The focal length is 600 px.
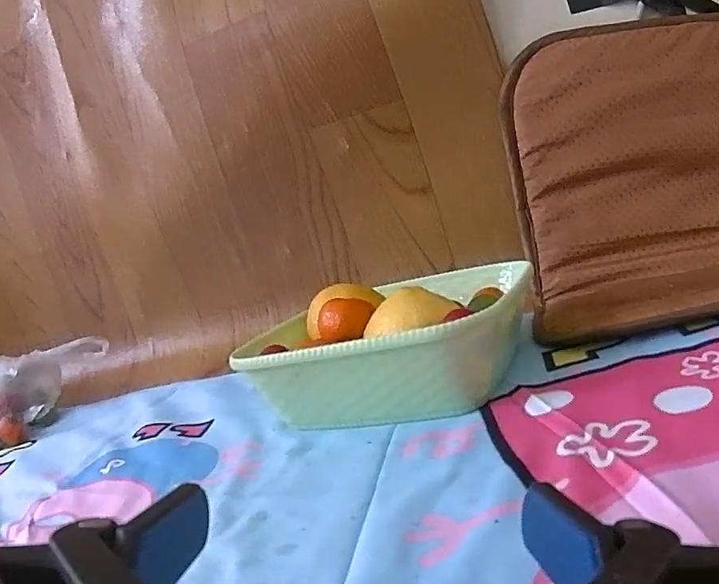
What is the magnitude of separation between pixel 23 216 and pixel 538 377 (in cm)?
59.4

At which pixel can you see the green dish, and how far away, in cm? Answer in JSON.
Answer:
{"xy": [402, 370], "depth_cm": 30.4}

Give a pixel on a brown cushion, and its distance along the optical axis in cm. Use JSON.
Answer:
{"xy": [699, 173], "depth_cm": 44.4}

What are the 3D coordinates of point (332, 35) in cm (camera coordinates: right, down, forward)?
(-2.3, -22.1, 48.2)

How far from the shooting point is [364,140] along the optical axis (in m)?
0.518

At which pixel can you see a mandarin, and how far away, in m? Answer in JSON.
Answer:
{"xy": [333, 322], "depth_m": 0.369}

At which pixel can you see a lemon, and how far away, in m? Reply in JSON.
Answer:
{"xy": [414, 312], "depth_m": 0.325}

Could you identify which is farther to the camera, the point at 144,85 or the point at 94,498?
the point at 144,85

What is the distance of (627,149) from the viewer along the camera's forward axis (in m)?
0.454

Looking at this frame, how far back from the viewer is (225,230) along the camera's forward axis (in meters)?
0.570

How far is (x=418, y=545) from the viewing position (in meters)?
0.207

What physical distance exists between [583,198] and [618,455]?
12.02 inches

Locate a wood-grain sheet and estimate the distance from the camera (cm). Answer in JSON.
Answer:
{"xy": [185, 109], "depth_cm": 53.5}

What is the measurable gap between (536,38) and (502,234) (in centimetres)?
17.9

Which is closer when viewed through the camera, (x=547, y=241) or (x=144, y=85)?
(x=547, y=241)

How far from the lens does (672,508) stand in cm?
17.5

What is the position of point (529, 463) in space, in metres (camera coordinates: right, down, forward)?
(0.072, 0.072, 0.240)

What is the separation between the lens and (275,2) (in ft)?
1.593

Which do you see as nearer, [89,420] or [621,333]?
[621,333]

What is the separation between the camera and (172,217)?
1.892 ft

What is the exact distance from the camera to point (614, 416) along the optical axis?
254 mm

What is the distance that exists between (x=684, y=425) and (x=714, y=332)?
111 mm
